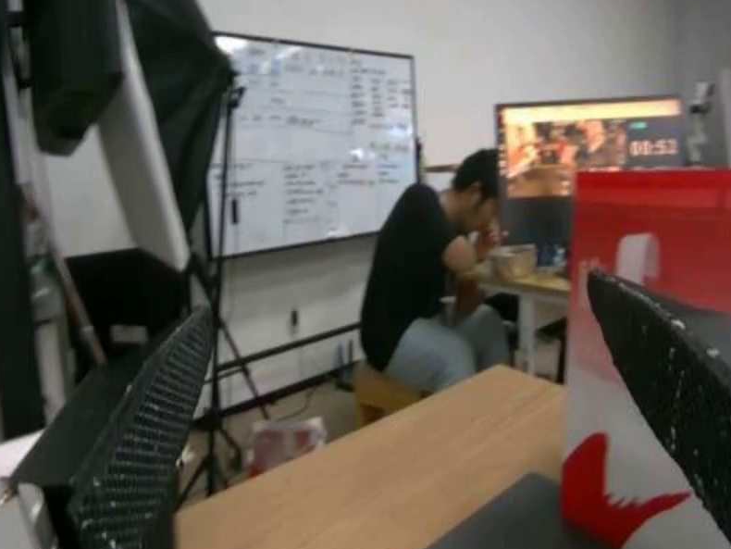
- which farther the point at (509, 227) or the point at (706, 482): point at (509, 227)
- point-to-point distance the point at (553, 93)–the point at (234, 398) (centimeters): 339
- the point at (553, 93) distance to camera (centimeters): 410
